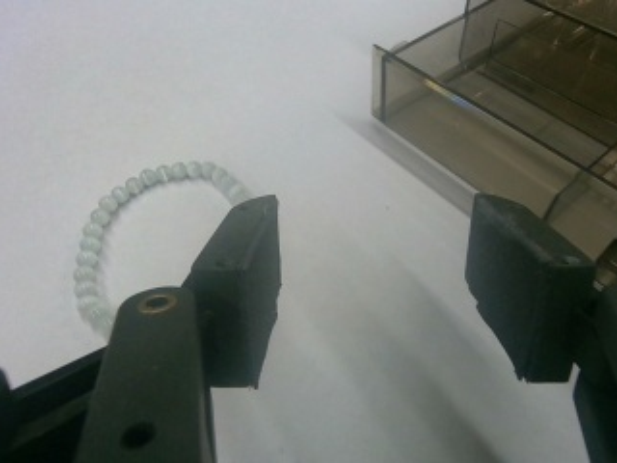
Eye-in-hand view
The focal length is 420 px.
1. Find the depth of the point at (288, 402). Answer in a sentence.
It's about 11.0 cm away.
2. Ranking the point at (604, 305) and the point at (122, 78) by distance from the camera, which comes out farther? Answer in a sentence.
I think the point at (122, 78).
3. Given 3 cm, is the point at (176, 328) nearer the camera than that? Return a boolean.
false
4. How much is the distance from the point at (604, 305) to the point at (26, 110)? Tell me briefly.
Close to 22.9 cm.
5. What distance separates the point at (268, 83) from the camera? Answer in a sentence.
Its depth is about 19.4 cm.
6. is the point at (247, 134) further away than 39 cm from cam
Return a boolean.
false
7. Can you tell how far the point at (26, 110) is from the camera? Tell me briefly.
Around 19.7 cm.
